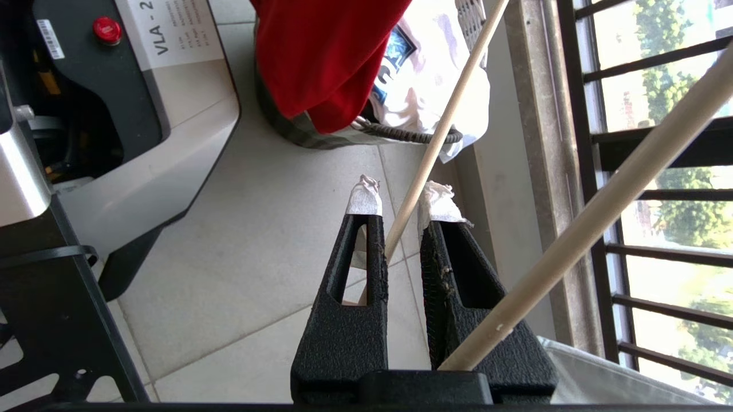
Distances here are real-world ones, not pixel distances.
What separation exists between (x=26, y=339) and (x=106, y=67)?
322mm

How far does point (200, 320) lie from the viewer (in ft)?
2.251

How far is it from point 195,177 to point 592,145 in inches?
30.19

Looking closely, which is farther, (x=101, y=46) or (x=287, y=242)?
(x=287, y=242)

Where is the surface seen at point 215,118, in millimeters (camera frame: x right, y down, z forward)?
(-195, -114, 474)

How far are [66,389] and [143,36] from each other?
14.92 inches

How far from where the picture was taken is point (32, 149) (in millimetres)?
238

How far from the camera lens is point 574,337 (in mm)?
860

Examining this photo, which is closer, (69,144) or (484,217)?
(69,144)

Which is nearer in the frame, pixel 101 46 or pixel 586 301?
pixel 101 46

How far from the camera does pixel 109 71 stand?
0.422m

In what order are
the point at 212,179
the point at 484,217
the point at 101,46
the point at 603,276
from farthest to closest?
the point at 484,217, the point at 603,276, the point at 212,179, the point at 101,46

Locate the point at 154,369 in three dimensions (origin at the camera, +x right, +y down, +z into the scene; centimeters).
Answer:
(-37.5, 28.4, 65.0)

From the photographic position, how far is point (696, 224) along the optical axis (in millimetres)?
714

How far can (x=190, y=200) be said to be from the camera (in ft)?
1.574

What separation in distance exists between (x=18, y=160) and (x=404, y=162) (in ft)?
2.529

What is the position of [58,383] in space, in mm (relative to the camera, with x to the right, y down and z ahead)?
(-196, 112, 235)

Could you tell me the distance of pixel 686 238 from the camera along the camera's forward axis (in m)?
0.734

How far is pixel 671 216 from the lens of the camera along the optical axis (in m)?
0.745

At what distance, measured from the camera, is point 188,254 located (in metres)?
0.675

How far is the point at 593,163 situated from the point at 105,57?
0.865 meters

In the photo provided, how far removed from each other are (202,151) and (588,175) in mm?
762

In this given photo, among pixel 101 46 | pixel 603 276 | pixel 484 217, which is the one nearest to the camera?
pixel 101 46
